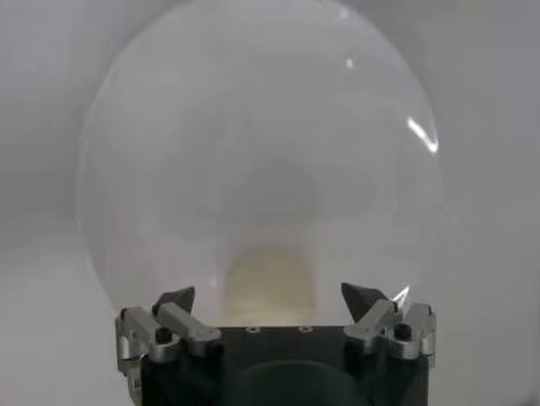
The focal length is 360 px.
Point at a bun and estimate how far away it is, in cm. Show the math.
Position in the image: (270, 281)
Edge pixels: (224, 287), (313, 282)
Size in the image = sqrt((313 - 224)**2 + (287 - 282)**2) = 89 px
Actual size ~ 8.3 cm
Depth = focal length * actual size / size in the image = 360 * 8.3 / 89 = 33.6 cm
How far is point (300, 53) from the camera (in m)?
0.302
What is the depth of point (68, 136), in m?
0.264
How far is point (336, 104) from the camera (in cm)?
32.0
